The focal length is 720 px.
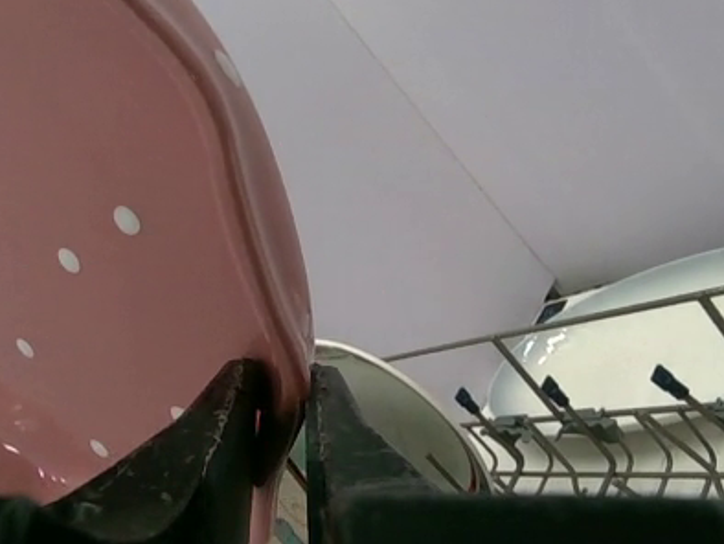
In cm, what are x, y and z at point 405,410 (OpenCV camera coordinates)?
(2.9, 9.5, 49.6)

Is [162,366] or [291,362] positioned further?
[162,366]

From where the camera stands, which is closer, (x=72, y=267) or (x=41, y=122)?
(x=41, y=122)

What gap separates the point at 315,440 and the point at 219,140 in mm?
51

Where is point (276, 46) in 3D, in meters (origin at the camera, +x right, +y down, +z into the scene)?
(-0.087, -0.227, 0.735)

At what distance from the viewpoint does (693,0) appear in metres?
0.610

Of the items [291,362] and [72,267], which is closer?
[291,362]

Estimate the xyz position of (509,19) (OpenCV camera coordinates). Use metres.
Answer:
(0.138, -0.238, 0.700)

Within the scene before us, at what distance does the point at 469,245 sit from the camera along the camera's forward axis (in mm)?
822

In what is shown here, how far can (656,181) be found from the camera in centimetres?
73.2

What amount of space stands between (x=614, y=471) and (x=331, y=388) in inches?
16.82

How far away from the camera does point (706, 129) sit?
2.205ft

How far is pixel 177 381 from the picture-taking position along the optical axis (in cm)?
17.1

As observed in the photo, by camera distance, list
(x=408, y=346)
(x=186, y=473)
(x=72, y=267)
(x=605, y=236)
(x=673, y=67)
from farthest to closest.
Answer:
(x=605, y=236)
(x=408, y=346)
(x=673, y=67)
(x=72, y=267)
(x=186, y=473)

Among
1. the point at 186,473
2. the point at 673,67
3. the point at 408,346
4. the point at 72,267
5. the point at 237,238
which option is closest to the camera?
the point at 186,473

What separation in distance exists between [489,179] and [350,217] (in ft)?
0.633

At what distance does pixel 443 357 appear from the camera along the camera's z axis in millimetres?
759

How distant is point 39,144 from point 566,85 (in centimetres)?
64.0

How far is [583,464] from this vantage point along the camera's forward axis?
54.2 centimetres

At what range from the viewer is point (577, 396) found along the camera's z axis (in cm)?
64.8

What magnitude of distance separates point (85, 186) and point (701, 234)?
2.338ft

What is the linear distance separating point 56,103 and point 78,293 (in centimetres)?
5.1

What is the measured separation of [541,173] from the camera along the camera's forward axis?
798 mm
